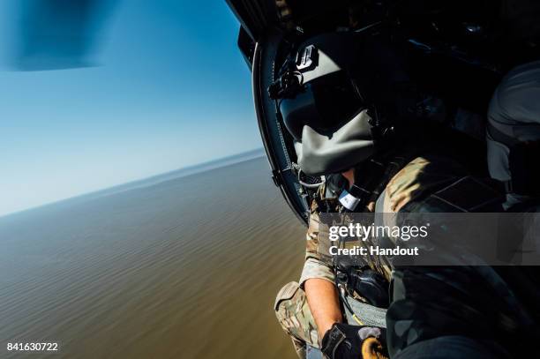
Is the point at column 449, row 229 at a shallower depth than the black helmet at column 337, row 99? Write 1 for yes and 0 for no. 1
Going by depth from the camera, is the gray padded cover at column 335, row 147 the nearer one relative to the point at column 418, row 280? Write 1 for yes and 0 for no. 0
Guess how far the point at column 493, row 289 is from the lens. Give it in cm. I'd say 35.5 centimeters.
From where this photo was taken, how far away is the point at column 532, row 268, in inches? Roughly 14.1 inches.
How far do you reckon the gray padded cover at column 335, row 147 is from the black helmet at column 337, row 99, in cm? Somewhere around 11.9 centimeters.
